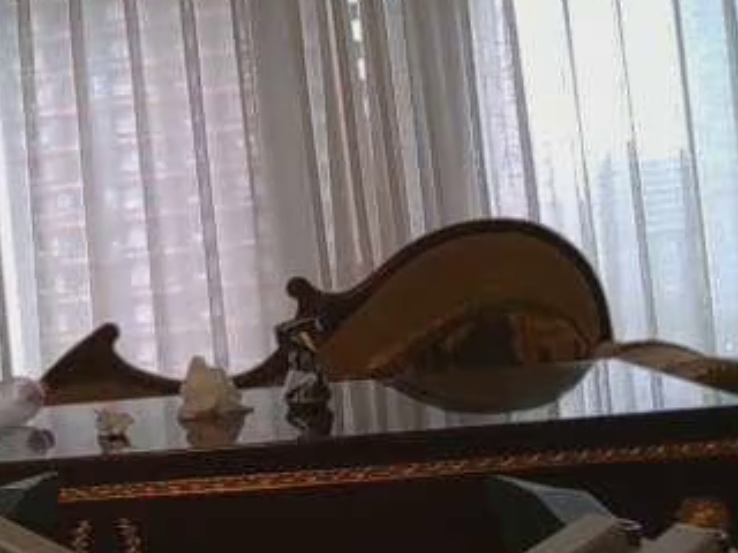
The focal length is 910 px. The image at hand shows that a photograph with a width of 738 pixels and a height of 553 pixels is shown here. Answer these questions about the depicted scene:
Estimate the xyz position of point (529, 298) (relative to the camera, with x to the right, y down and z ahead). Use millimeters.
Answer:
(379, 52, 2258)

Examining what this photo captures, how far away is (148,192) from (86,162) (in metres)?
0.25

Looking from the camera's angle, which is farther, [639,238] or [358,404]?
[639,238]

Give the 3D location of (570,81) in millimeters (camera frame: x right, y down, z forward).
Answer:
(657, -647, 3122)

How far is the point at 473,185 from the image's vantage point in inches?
122.62

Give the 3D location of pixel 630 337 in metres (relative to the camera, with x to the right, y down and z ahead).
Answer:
(0.841, 0.199, 3.096)

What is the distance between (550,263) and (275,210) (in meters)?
1.01

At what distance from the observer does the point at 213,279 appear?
304.3cm

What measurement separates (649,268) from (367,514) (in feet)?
8.19

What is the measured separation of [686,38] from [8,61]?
7.493 ft

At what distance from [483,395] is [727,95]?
2.48 m

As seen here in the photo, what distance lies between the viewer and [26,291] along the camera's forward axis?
3.03 metres

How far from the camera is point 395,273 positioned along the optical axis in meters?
2.48

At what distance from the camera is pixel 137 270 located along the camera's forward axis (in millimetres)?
3041

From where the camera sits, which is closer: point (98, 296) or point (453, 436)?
point (453, 436)

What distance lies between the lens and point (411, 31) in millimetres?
3115

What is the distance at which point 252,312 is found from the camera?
3054 mm

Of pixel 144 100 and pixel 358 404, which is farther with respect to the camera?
pixel 144 100

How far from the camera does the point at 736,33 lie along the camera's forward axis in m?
3.12

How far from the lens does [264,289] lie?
3.06m

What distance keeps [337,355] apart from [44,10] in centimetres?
167.8
